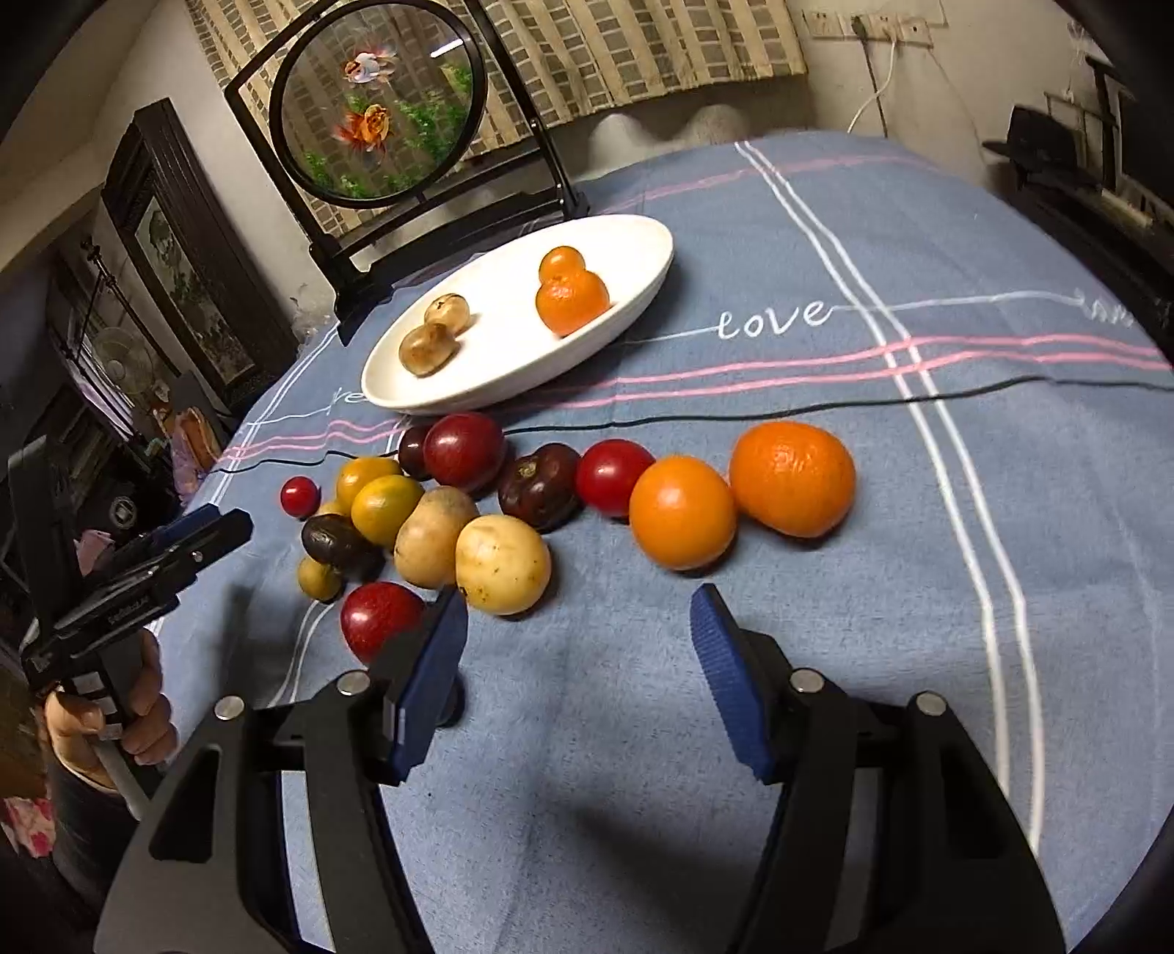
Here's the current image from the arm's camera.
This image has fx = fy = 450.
Q1. To widen the gap between the tangerine near (792, 475) and the pale yellow fruit near (503, 558) by moving only the tangerine near (792, 475), should it be shoved right or left in the image?
A. right
B. left
A1. A

Q2. Would turning the camera to the left make the tangerine near (792, 475) drift toward the edge of the frame?
A. yes
B. no
A2. A

